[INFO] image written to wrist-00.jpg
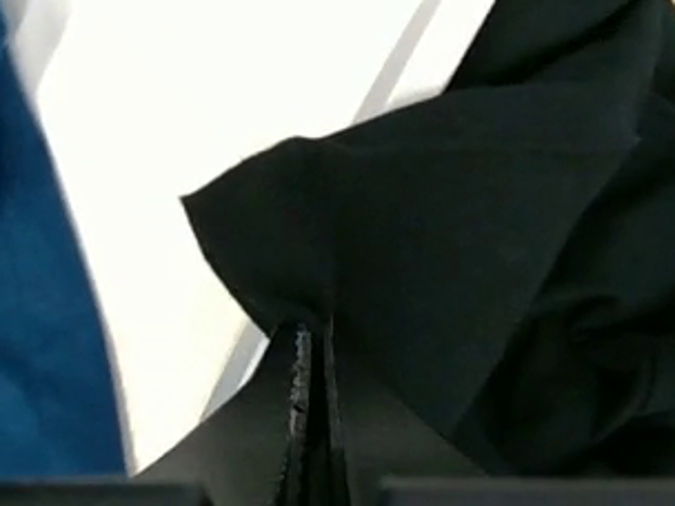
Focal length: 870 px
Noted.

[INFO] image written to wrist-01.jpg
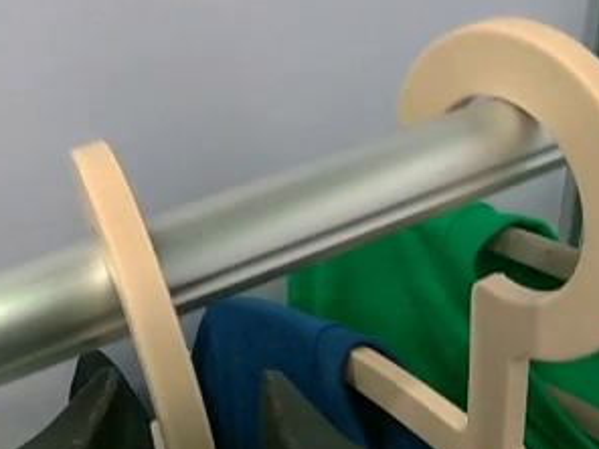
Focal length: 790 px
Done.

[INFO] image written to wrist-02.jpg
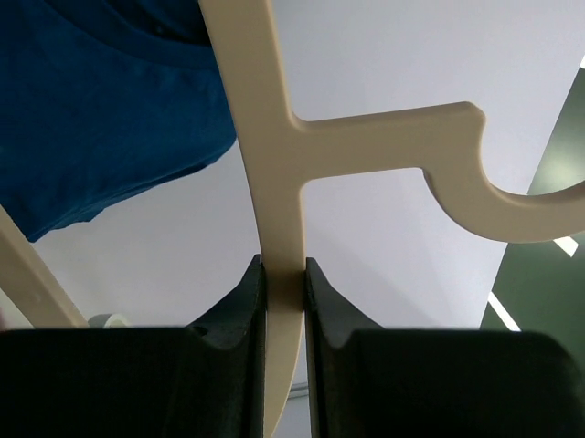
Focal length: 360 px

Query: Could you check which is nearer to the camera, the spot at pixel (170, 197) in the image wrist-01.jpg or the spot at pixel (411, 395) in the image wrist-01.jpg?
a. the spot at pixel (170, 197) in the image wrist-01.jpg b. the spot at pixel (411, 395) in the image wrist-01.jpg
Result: b.
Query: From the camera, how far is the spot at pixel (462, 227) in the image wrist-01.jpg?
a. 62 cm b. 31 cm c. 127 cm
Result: b.
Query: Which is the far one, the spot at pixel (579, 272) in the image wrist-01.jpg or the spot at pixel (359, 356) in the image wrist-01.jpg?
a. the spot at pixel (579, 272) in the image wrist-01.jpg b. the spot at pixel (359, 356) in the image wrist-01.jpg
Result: b.
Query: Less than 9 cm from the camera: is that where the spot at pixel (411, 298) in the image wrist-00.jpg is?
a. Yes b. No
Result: b.
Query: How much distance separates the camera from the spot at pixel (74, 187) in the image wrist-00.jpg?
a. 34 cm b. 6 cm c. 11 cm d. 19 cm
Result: a.
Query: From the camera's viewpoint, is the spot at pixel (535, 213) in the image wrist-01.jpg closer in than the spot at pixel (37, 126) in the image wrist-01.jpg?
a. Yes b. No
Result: b.
